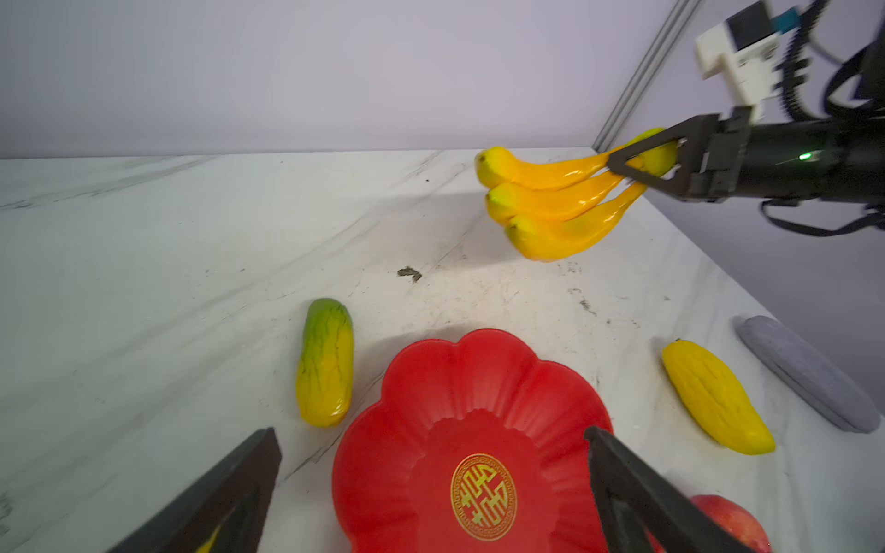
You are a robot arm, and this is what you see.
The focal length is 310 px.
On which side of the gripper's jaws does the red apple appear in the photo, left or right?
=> right
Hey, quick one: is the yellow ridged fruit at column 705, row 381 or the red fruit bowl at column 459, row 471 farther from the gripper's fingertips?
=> yellow ridged fruit
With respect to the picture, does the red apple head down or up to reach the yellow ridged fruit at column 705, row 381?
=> up
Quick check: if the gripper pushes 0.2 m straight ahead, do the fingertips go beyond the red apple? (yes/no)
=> Yes
